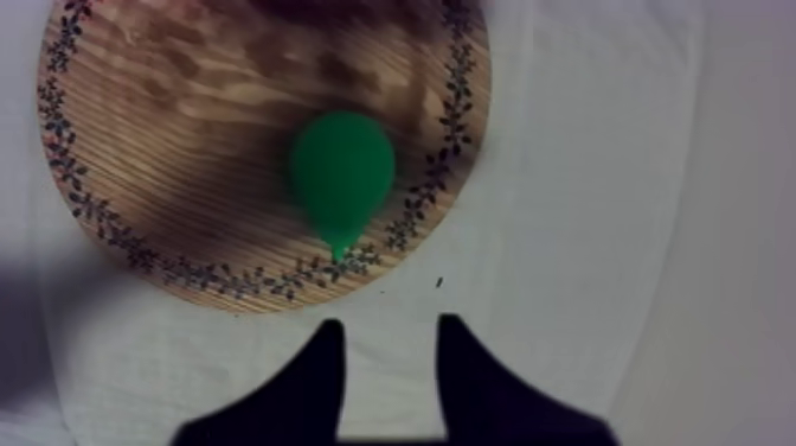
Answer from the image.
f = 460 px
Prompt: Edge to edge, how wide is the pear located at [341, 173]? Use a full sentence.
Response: Side to side, the width of the pear located at [341, 173] is about 0.061 meters.

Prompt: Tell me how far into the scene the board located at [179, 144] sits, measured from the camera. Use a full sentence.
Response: The estimated depth of the board located at [179, 144] from the camera is 0.257 meters.

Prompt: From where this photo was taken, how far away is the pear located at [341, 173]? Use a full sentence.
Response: The pear located at [341, 173] is at a depth of 0.244 meters.

